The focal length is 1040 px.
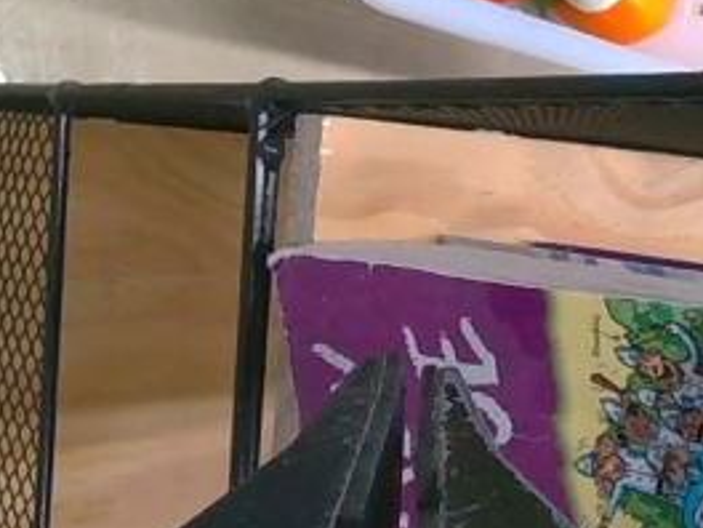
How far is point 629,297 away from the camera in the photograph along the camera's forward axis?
0.473ft

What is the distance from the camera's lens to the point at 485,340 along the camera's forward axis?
160 millimetres

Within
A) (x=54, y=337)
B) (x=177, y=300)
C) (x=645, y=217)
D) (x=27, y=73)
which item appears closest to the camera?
(x=54, y=337)

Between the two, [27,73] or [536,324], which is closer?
[536,324]

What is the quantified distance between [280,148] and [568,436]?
75mm

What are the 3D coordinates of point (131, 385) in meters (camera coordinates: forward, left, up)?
(0.351, 0.071, -0.039)

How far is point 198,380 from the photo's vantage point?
37.2cm

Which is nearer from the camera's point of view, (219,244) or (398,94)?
(398,94)

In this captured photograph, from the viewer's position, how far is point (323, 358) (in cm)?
18.4

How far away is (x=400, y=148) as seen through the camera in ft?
0.664

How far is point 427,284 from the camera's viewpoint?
6.43 inches

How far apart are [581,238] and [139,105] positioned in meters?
0.111

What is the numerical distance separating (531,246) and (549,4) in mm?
259

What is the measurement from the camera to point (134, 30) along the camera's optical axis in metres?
0.349

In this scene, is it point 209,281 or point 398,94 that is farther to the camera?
point 209,281

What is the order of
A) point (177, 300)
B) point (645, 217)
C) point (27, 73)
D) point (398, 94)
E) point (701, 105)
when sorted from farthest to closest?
1. point (177, 300)
2. point (27, 73)
3. point (645, 217)
4. point (398, 94)
5. point (701, 105)

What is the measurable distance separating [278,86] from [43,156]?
8.0 centimetres

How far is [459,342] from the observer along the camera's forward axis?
16.3 cm

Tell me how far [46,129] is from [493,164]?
103mm

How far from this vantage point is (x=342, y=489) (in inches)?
3.75

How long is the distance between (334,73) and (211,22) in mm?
64

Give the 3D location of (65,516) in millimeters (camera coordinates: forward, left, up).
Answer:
(339, 88, -78)

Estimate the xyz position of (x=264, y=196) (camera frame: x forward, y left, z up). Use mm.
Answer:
(191, 15, 13)
